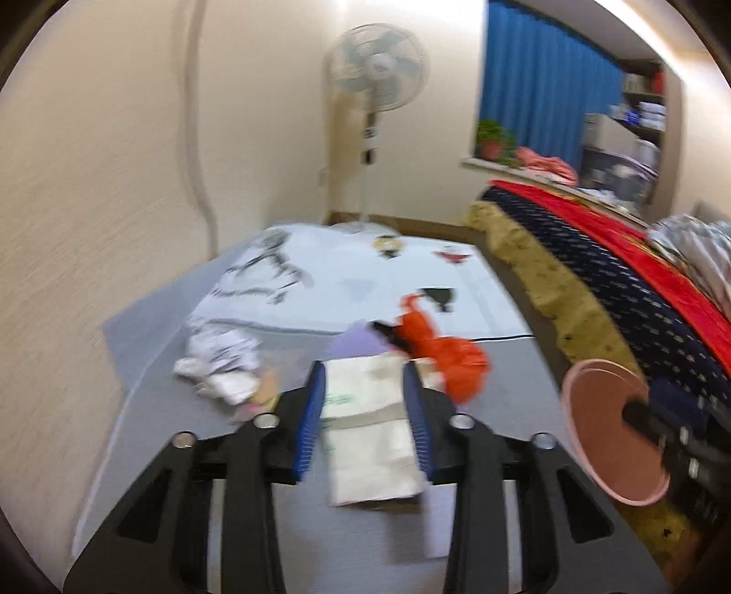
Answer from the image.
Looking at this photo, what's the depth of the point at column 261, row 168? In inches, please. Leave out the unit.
20.7
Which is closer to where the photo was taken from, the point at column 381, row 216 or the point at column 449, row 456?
point at column 449, row 456
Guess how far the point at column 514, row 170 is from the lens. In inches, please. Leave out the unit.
54.9
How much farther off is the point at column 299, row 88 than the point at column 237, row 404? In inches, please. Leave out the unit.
16.3
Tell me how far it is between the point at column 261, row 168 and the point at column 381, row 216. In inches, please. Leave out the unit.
43.9
